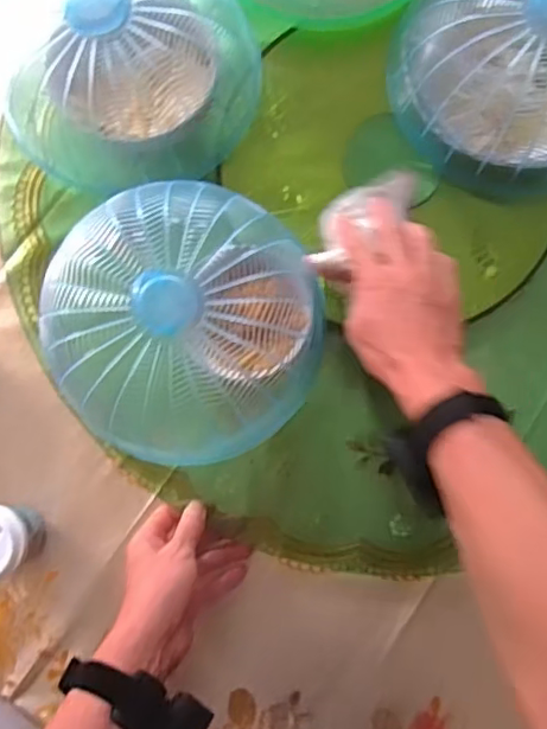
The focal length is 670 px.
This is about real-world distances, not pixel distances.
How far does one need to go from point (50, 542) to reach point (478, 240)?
48.3cm

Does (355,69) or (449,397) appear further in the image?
(355,69)

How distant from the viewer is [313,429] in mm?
628

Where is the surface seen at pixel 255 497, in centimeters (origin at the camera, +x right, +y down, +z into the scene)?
(-1.5, 12.0, 62.7)

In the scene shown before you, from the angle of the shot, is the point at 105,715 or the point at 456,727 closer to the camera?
the point at 105,715

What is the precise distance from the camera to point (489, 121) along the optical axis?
0.583m

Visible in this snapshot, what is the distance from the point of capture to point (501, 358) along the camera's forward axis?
24.70 inches

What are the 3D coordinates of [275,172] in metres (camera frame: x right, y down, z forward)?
(0.003, -0.186, 0.637)

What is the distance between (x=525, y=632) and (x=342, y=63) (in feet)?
1.776

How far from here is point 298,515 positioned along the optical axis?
62.4 centimetres

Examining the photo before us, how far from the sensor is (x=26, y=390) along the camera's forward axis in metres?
0.640

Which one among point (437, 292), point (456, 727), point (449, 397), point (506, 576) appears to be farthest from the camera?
point (456, 727)

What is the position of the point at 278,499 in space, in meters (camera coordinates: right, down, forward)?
(0.005, 0.122, 0.626)

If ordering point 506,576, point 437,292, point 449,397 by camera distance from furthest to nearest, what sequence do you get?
point 437,292 → point 449,397 → point 506,576

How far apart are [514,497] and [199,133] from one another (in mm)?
422

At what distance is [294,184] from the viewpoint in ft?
2.089

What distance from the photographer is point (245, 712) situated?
0.606 m

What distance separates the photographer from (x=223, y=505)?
0.626 meters

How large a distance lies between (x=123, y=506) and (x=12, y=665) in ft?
0.522

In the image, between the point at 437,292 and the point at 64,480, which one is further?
the point at 64,480

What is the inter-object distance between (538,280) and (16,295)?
0.491 meters

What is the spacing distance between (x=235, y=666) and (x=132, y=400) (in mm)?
265

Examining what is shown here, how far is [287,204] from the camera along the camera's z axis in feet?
2.090
